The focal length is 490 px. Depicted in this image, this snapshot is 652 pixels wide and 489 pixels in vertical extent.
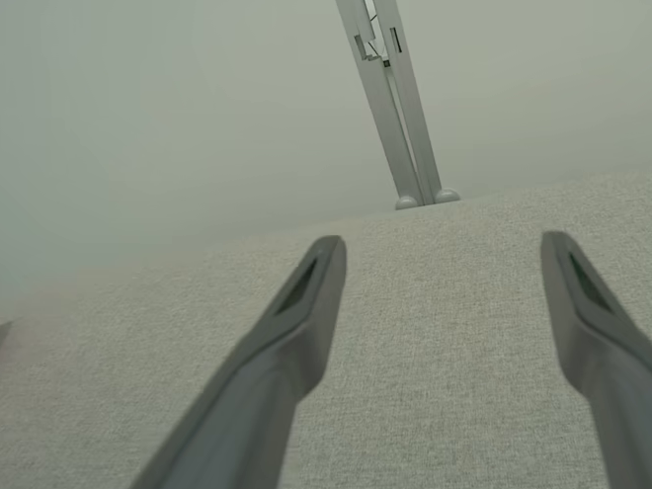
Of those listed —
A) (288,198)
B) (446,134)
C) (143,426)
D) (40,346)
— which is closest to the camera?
(143,426)

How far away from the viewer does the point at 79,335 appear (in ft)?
1.57

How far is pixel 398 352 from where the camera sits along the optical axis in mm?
309

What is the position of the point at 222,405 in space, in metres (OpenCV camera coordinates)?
(-0.014, 0.022, 0.073)

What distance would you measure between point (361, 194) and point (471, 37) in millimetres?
305

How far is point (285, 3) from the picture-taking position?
677mm

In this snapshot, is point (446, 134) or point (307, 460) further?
point (446, 134)

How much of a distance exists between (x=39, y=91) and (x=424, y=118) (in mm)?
634

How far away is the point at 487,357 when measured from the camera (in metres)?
0.28

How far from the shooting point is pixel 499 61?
2.064 ft

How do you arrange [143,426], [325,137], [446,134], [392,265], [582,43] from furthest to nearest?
[325,137] > [446,134] > [582,43] > [392,265] > [143,426]

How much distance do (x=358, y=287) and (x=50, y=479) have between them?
0.22 metres

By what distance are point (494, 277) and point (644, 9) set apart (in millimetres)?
474

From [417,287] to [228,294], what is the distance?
0.570 ft

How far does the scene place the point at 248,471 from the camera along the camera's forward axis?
0.07 m

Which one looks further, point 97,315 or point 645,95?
point 645,95

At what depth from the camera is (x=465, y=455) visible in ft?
0.78

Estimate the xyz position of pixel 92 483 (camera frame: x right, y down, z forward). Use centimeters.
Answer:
(-13.2, 13.8, 32.1)

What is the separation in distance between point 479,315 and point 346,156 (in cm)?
51.2

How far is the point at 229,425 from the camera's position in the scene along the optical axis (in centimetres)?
7.1

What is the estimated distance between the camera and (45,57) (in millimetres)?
837

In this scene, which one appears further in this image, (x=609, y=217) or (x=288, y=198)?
(x=288, y=198)

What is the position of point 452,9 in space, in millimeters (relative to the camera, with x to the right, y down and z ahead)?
(167, -313, 612)
